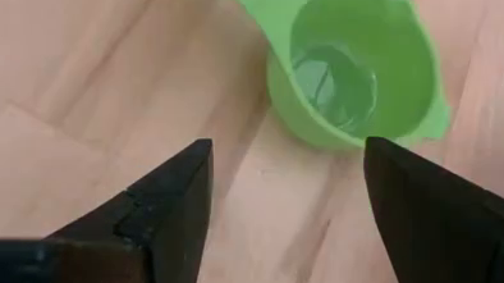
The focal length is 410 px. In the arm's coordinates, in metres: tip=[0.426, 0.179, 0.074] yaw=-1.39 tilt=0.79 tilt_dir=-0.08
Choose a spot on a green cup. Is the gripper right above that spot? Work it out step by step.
Green cup: pixel (354, 85)
Where the gripper would land: (229, 191)
Error right in the image ≈ 0.058 m
Error up in the image ≈ 0.050 m
Image right, in the arm's axes = (cos(yaw), sin(yaw)) = (cos(-1.39), sin(-1.39)) = (0.180, -0.984)
Image up, in the arm's axes = (-sin(yaw), cos(yaw)) = (0.984, 0.180)
Move = error right × image right + error up × image up = 0.058 × (0.180, -0.984) + 0.050 × (0.984, 0.180) = (0.060, -0.048) m
Goal = tip + move = (0.426, 0.179) + (0.060, -0.048) = (0.486, 0.131) m
Distance to move = √(0.060² + (-0.048)²) = 0.077 m
Lined up (within 0.02 m)? 0.077 ≥ 0.02, so no
